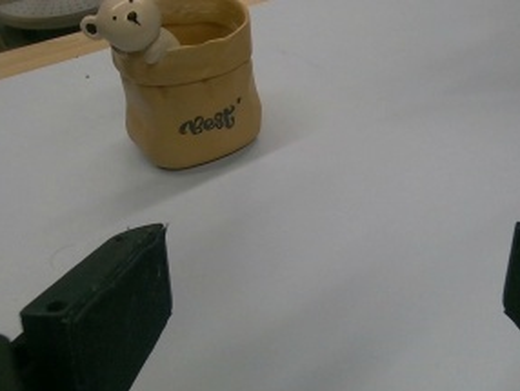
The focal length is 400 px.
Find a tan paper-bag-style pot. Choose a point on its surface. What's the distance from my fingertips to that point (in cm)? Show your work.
Where the fingertips would meet: at (330, 243), depth ≈ 11.4 cm
Tan paper-bag-style pot: at (193, 117), depth ≈ 22.0 cm
Ahead = object depth - fingertip depth = 22.0 - 11.4 = 10.6 cm
Right of the fingertips ≈ -6.7 cm
Down from the fingertips ≈ -6.3 cm
Distance = sqrt(ahead^2 + right^2 + down^2) = sqrt(10.6^2 + (-6.7)^2 + (-6.3)^2) = 14.0 cm
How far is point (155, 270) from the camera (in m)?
0.09
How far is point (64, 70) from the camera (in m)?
0.33
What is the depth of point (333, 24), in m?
0.37
